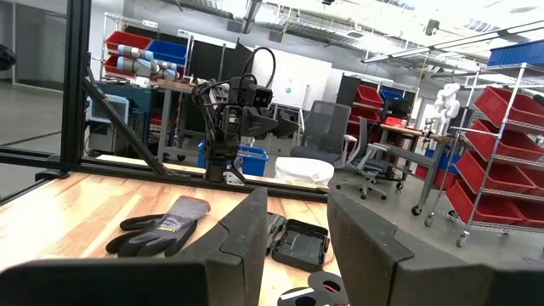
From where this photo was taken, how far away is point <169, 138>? 287.5 cm
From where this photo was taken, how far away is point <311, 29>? 513.6 cm
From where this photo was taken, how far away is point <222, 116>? 67.7 cm
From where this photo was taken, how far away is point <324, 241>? 56.7 cm
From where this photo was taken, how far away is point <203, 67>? 358.0 cm
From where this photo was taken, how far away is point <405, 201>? 366.6 cm
